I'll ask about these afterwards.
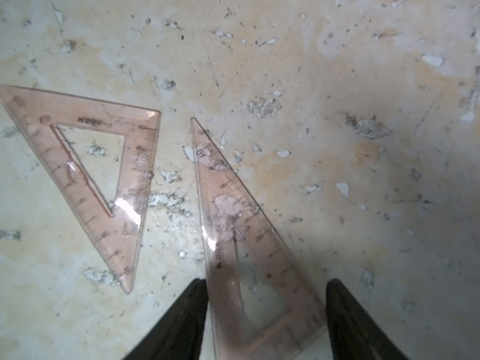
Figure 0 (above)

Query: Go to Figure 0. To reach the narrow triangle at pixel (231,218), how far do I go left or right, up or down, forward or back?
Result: left: 0.7 in, then up: 0.9 in, then forward: 0.8 in
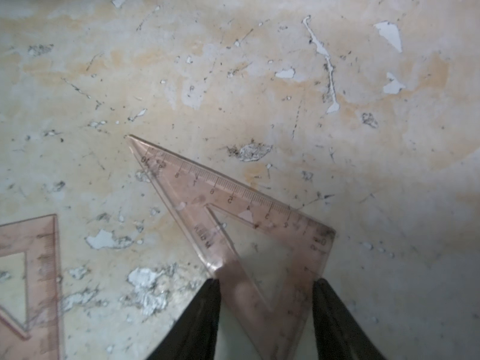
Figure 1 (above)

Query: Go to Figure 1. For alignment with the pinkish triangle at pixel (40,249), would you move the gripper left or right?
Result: left
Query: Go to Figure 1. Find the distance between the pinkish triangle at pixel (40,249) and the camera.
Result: ~4.0 in
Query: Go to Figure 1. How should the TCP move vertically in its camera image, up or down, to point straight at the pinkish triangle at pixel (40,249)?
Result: up
